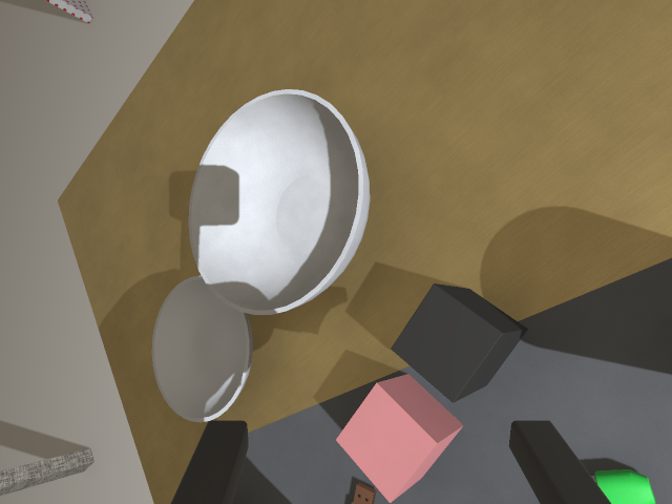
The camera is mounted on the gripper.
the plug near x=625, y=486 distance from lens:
20.0 cm
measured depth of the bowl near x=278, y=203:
34.1 cm
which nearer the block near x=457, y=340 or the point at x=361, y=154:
the block near x=457, y=340
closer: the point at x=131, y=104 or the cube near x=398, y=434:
the cube near x=398, y=434
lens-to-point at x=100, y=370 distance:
171.6 cm
